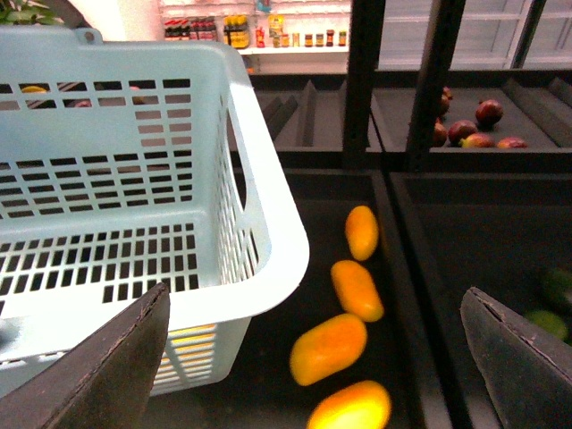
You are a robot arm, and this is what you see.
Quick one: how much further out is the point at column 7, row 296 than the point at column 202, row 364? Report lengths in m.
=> 0.064 m
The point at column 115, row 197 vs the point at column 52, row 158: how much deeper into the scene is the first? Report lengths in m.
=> 0.053 m
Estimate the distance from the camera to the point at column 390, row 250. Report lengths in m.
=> 0.604 m
